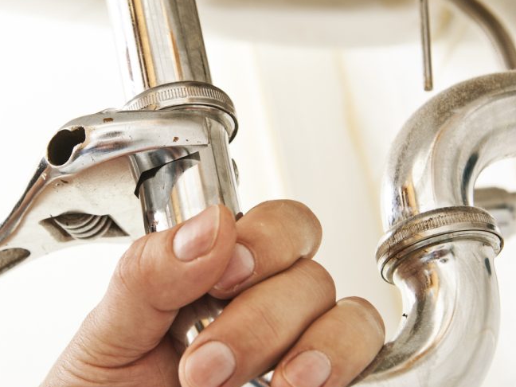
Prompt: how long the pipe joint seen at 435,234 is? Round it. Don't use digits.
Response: four centimetres

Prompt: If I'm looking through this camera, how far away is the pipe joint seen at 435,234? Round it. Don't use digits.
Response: forty centimetres

